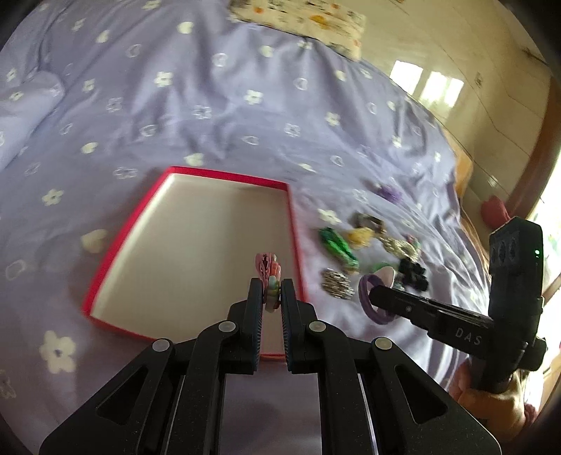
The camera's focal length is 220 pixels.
What's the camera's distance to the surface at column 287, row 218? Tell me briefly.

Maybe 32.7 cm.

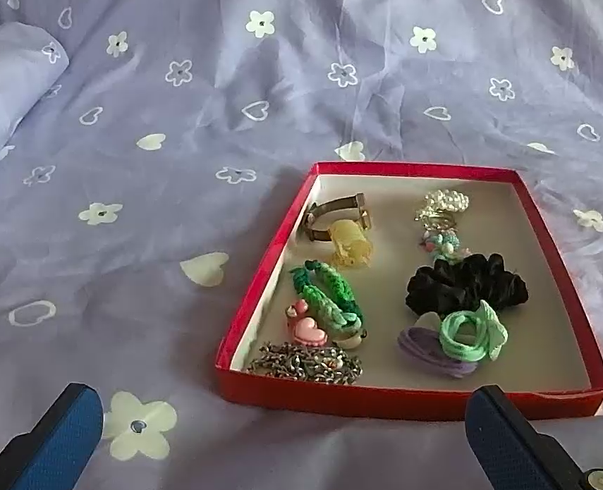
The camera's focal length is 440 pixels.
What's the camera's distance to the surface at column 381, row 113? Tell me briefly.

Maybe 55.4 cm.

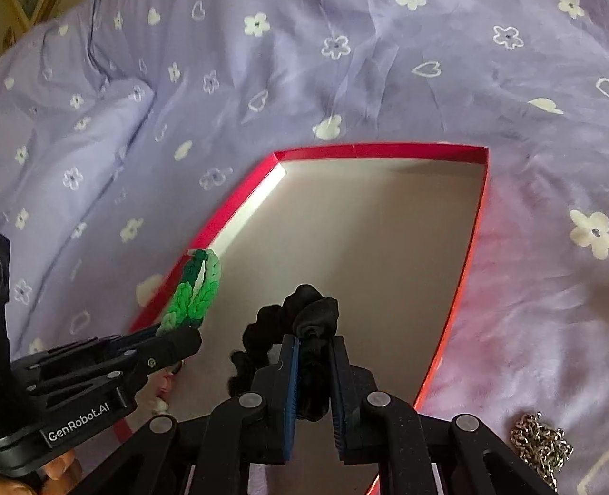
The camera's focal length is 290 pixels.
What's the camera's distance to the surface at column 84, row 403? Tell me briefly.

Maybe 7.7 cm.

